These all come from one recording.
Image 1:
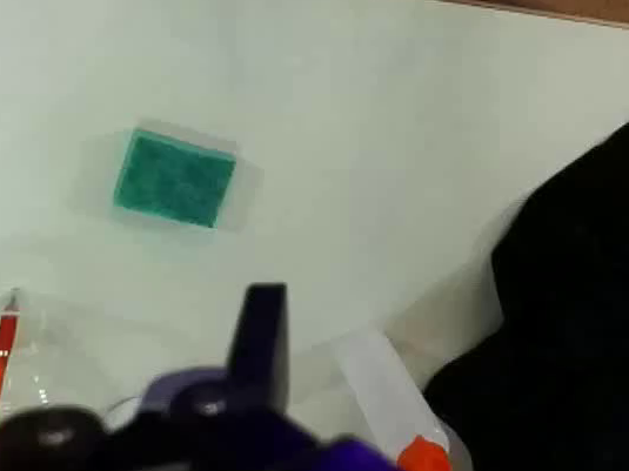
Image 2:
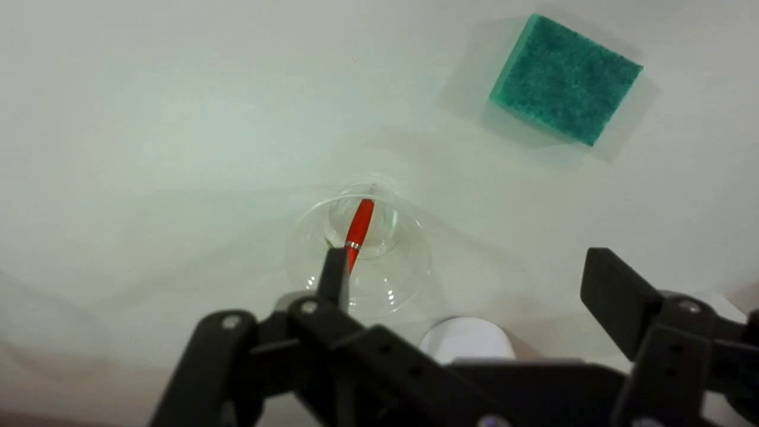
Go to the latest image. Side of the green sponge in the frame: right.
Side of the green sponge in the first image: left.
